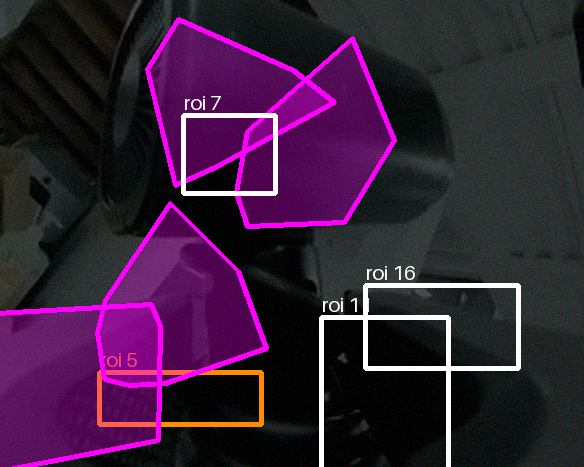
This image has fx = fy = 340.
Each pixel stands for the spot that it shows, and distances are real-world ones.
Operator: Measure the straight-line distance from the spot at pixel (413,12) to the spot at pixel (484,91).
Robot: It's about 0.59 meters.
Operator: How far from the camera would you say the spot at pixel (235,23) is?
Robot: 0.08 meters, roughly.
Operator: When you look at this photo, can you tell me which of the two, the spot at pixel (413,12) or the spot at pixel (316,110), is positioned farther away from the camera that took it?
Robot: The more distant is the spot at pixel (413,12).
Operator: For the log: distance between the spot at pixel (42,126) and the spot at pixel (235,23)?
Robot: Roughly 2.97 meters in a straight line.
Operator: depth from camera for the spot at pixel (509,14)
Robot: It's roughly 1.25 meters from the lens.
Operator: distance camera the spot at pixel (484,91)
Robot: Maybe 1.63 meters.
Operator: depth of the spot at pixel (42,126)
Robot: I'd estimate 2.22 meters.
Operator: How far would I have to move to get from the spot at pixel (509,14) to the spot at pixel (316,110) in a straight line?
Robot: I get 1.82 meters.
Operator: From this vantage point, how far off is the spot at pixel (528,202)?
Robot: The spot at pixel (528,202) sits about 2.20 meters away.
